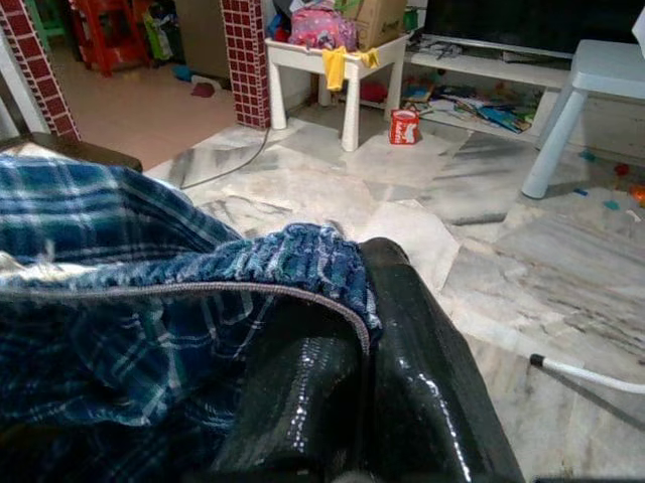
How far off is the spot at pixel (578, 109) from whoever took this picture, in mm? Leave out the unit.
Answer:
1300
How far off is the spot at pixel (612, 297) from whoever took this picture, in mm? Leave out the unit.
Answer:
1134
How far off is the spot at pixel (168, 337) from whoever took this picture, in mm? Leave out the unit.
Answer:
94
